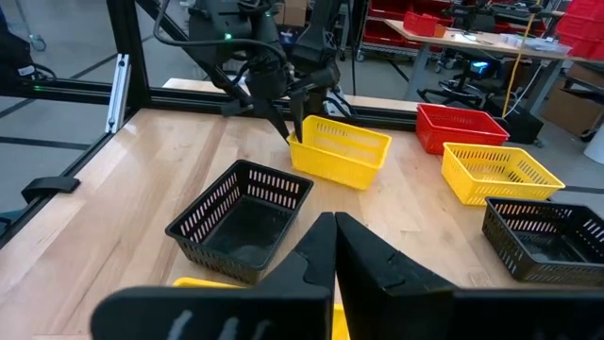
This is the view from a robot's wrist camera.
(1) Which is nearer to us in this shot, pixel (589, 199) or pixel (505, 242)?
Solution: pixel (505, 242)
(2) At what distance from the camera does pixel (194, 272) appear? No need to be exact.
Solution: 0.32 meters
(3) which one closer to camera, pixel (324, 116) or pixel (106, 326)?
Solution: pixel (106, 326)
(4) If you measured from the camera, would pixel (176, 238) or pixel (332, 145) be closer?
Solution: pixel (176, 238)
